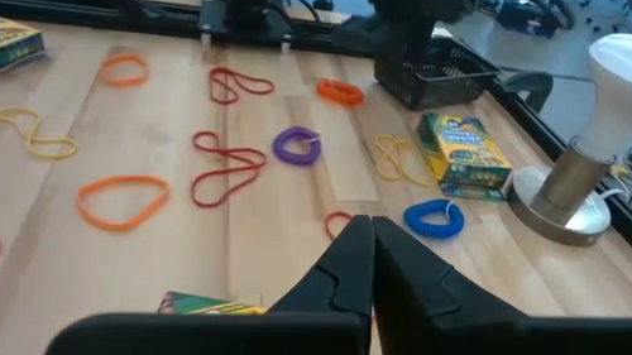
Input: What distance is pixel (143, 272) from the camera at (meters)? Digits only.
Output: 0.282
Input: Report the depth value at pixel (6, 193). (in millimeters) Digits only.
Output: 311
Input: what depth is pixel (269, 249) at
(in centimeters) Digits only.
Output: 31.4
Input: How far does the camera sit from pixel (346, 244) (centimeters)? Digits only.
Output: 8.5
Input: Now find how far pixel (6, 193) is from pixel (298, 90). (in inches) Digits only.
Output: 12.1
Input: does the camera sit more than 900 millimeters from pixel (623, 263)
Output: no
